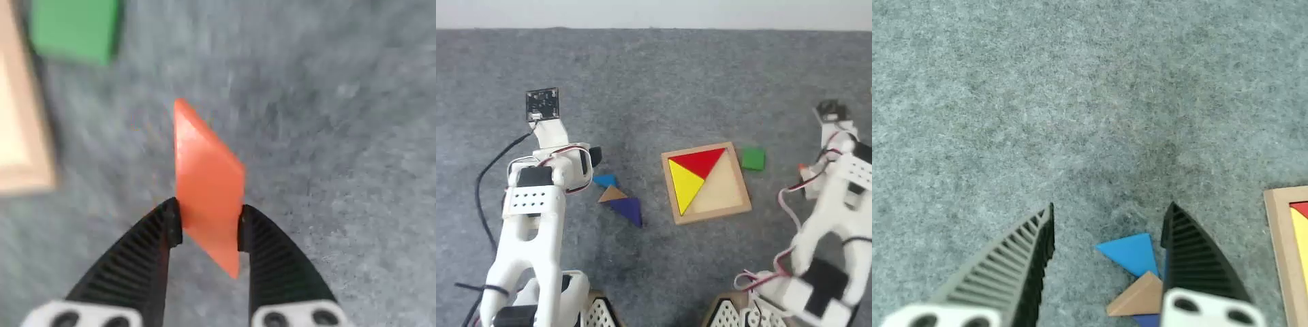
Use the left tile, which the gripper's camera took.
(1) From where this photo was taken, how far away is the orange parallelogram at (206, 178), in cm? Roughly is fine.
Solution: about 12 centimeters
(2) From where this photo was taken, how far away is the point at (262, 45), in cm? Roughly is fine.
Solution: about 17 centimeters
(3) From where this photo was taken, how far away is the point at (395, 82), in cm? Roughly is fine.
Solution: about 18 centimeters
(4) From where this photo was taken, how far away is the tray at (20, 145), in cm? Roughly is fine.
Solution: about 16 centimeters
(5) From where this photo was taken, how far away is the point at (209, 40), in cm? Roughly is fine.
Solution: about 16 centimeters
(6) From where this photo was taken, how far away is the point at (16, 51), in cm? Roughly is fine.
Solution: about 15 centimeters
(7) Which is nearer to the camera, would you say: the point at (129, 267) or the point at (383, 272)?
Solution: the point at (129, 267)
